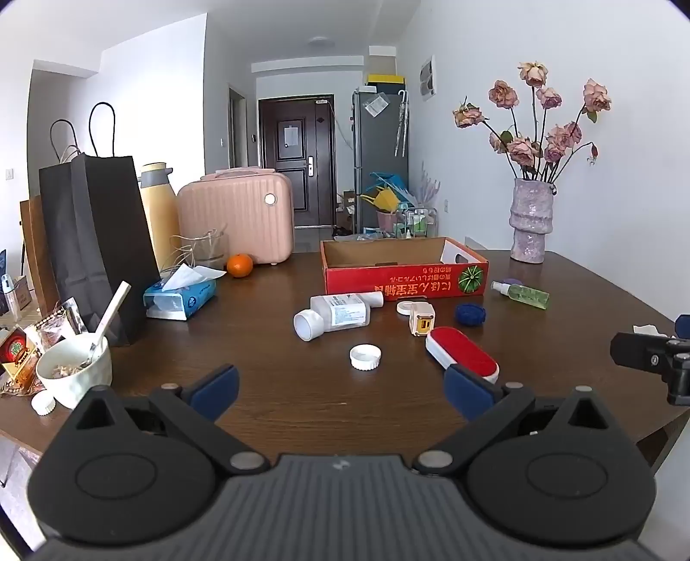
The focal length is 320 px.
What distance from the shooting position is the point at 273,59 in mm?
3836

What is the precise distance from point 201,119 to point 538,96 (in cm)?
286.8

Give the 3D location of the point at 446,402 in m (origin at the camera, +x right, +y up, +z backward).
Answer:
(0.121, -0.134, -0.348)

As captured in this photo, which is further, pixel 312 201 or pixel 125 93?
pixel 312 201

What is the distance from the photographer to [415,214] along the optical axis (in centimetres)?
225.0

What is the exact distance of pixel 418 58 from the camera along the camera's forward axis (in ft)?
7.648

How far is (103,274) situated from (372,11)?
3476mm

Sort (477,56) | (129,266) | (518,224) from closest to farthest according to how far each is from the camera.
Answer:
(129,266) → (518,224) → (477,56)

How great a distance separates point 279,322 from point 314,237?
401.5 cm

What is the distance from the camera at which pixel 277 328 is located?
20.68 inches

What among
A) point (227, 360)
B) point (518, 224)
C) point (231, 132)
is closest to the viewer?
point (227, 360)

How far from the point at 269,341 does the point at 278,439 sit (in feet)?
0.666

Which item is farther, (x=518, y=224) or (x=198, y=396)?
(x=518, y=224)

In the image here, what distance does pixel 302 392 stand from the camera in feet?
1.231

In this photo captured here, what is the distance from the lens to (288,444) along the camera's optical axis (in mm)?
298

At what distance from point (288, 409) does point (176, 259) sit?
633 mm

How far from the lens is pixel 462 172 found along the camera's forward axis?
182.3 centimetres

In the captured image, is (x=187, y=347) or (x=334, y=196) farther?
(x=334, y=196)

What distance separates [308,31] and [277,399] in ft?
13.408

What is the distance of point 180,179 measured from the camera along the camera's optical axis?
106.38 inches

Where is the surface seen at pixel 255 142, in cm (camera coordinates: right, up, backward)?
(-134.1, 225.1, -451.3)

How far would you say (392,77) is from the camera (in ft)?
9.702

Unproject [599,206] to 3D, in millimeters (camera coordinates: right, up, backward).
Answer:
(762, 241, -711)
